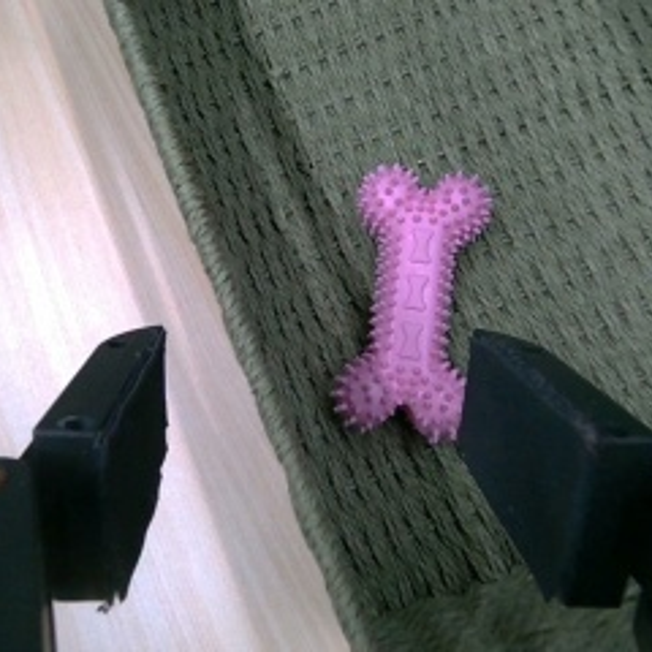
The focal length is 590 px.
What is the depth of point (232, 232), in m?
0.288
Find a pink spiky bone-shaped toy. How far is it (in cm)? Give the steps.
Location: (414, 305)
Opposite edges: (393, 413), (427, 187)
Apparent span = sqrt((427 - 393)^2 + (413 - 187)^2) = 229 px
Actual span: about 9.8 cm
Distance = focal length * actual span / apparent span = 590 * 9.8 / 229 = 25.2 cm
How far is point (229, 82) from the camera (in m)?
0.303
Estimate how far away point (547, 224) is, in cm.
27.7
